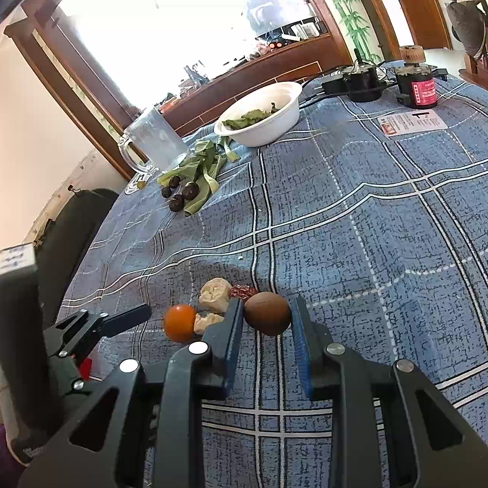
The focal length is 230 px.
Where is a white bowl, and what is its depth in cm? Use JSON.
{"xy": [285, 94], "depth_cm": 30.5}
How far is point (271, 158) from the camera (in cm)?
27.2
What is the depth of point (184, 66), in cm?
81.4
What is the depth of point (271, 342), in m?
0.146
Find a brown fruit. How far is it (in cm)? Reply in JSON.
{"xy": [266, 311], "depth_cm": 11.3}
